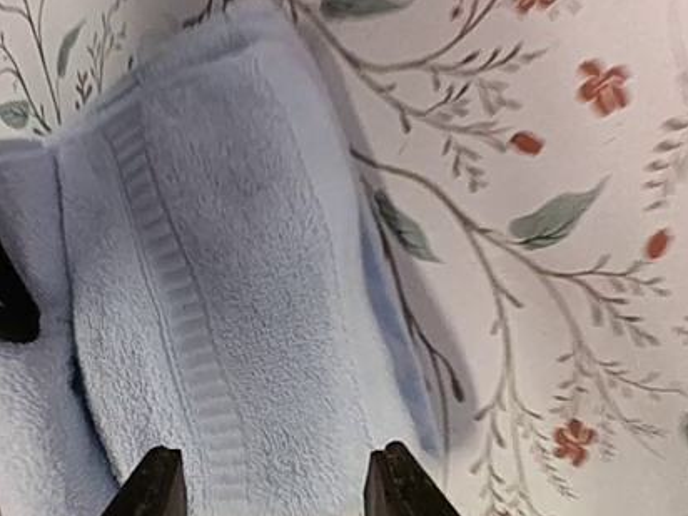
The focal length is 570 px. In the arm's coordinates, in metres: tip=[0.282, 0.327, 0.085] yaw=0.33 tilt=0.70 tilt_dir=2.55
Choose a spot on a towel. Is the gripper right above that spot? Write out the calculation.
Towel: pixel (189, 232)
Spot straight below the gripper: (390, 374)
Offset right in the image ≈ -0.066 m
Offset up in the image ≈ 0.045 m
Image right, in the arm's axes = (cos(yaw), sin(yaw)) = (cos(0.33), sin(0.33)) = (0.946, 0.324)
Image up, in the arm's axes = (-sin(yaw), cos(yaw)) = (-0.324, 0.946)
Move = offset right × image right + offset up × image up = -0.066 × (0.946, 0.324) + 0.045 × (-0.324, 0.946) = (-0.077, 0.021) m
Goal = tip + move = (0.282, 0.327) + (-0.077, 0.021) = (0.205, 0.348) m
Distance to move = √((-0.077)² + 0.021²) = 0.080 m
Lined up (within 0.02 m)? 0.080 ≥ 0.02, so no
